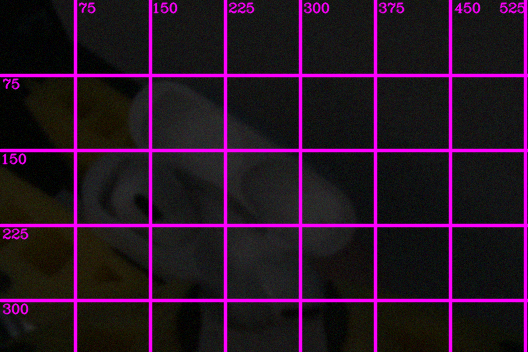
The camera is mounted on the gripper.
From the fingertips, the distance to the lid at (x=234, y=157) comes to 0.034 m.
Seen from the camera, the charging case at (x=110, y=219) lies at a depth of 0.093 m.
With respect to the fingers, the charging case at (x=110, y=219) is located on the left.
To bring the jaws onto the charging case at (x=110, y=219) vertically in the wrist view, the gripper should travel 0.017 m up.
